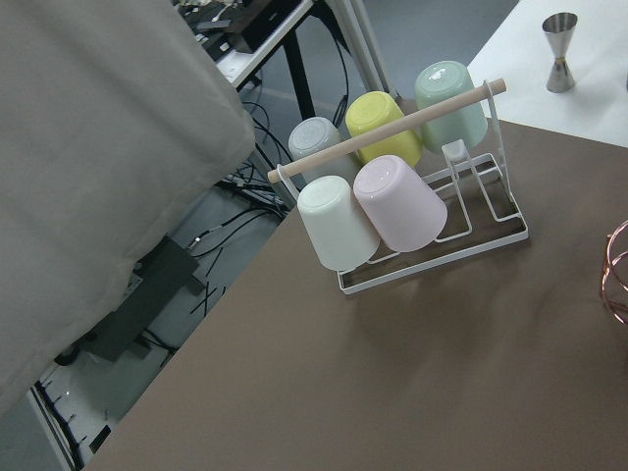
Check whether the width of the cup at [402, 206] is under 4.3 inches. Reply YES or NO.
YES
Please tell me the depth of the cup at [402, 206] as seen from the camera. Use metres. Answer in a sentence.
The distance from the camera to the cup at [402, 206] is 0.441 metres.
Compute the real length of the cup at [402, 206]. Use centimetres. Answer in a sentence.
Measured end to end, the cup at [402, 206] is approximately 10.3 centimetres.
